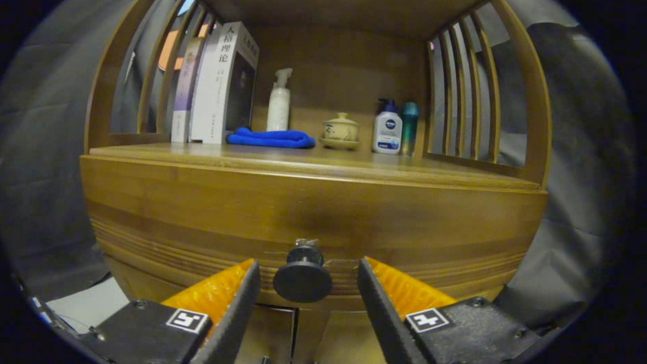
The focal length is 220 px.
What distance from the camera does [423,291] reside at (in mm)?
90

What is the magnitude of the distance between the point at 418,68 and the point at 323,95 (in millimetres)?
253

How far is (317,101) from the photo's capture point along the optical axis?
1.511ft

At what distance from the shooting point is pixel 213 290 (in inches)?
3.62

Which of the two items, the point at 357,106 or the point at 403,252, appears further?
the point at 357,106

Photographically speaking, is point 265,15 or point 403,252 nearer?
point 403,252

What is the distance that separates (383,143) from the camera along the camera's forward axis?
443mm

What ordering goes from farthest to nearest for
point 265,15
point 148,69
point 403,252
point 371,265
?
point 265,15
point 148,69
point 403,252
point 371,265

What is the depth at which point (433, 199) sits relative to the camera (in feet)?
0.485

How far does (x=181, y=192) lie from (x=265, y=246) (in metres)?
0.081

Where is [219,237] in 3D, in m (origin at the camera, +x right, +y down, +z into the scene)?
(-0.079, 0.049, 0.152)

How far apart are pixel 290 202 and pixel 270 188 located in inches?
0.68

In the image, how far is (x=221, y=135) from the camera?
325mm

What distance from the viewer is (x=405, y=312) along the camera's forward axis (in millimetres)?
76

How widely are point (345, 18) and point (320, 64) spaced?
154 mm

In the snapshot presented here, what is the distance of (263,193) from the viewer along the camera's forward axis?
147mm

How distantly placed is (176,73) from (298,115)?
28.7 centimetres

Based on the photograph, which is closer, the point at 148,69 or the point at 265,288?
the point at 265,288

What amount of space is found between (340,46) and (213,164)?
465mm

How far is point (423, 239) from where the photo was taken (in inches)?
6.04

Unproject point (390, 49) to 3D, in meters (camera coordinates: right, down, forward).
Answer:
(0.169, -0.363, 0.425)

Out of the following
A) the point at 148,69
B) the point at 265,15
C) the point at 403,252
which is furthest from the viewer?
the point at 265,15

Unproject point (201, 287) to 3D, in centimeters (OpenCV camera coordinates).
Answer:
(-6.4, 6.6, 9.2)
